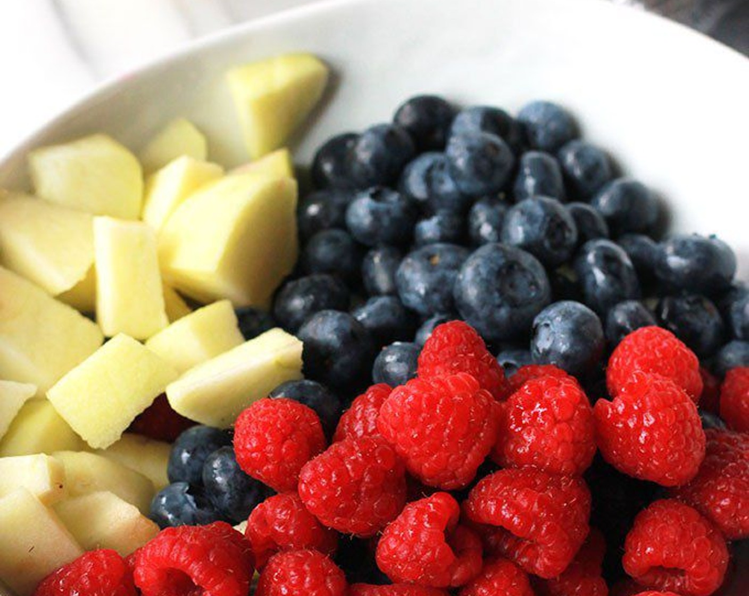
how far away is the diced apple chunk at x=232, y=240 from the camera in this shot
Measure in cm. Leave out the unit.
25.3
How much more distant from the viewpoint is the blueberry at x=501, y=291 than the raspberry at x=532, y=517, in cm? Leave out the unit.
4.0
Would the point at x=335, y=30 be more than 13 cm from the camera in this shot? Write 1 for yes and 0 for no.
1
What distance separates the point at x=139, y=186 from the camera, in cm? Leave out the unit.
26.9
